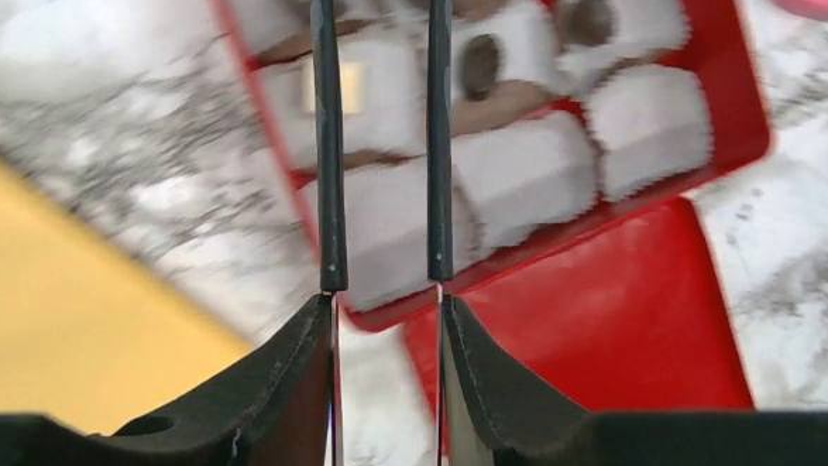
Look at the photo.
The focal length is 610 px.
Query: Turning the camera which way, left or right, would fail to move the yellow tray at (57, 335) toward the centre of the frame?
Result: right
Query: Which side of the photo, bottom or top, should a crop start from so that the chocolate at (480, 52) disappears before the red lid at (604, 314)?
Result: top
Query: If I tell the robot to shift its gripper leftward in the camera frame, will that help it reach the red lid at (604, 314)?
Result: no
